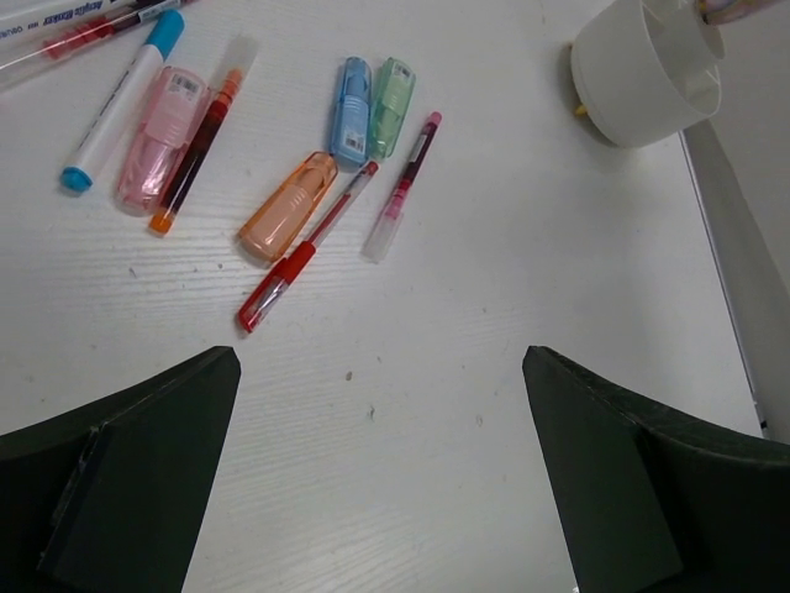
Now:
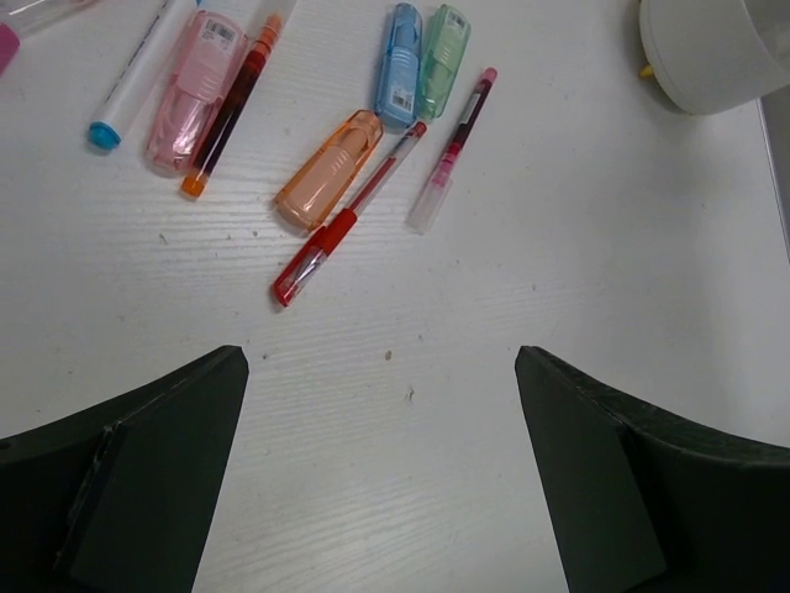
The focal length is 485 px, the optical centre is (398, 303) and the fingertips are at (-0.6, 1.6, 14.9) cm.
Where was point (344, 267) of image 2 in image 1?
[305, 295]
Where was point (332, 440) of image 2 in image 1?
[298, 458]
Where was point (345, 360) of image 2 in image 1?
[307, 381]
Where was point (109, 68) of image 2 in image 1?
[81, 118]
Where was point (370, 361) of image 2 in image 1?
[332, 382]
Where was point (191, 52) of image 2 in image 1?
[159, 103]
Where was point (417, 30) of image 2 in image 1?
[367, 80]
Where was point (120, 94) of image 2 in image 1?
[92, 141]
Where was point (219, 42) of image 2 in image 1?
[184, 94]
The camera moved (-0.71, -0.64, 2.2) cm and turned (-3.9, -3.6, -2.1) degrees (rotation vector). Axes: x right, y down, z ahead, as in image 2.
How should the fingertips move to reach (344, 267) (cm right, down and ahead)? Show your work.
Same point in image 1: (305, 295)
Lens distortion: small
Without the rotation = (305, 295) rotated by (3.9, 3.6, 2.1) degrees = (337, 259)
Parallax in y = 259 - 267 = -8 px, too small to triangulate
Depth by eye ≈ 26.9 cm
Right of the camera = (x - centre x) * depth / focal length = (344 - 398) * 26.9 / 485 = -3.0 cm
Down from the camera = (y - centre y) * depth / focal length = (267 - 303) * 26.9 / 485 = -2.0 cm
From the fingertips = (right, down, depth) - fingertips = (-3.0, -2.0, 26.9) - (-0.6, 1.6, 14.9) = (-2.4, -3.6, 12.0) cm
Between the fingers? no
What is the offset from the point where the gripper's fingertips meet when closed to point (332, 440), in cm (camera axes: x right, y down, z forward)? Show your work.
Same point in image 1: (298, 458)
Lens distortion: small
Without the rotation = (298, 458) rotated by (3.9, 3.6, 2.1) degrees = (326, 418)
Parallax in y = 418 - 440 = -22 px
Pixels from centre = 418 - 303 = 115 px
Depth = (focal length * move down - pixels from centre * move ahead) / parallax = (485 * (-0.64) - 115 * 2.2) / (-22) = (-310.4 - 253) / (-22) = -563.4 / (-22) = 25.6 cm
Right of the camera = (x - centre x) * depth / focal length = (332 - 398) * 25.6 / 485 = -3.5 cm
Down from the camera = (y - centre y) * depth / focal length = (440 - 303) * 25.6 / 485 = 7.2 cm
From the fingertips = (right, down, depth) - fingertips = (-3.5, 7.2, 25.6) - (-0.6, 1.6, 14.9) = (-2.9, 5.6, 10.7) cm
Between the fingers? no
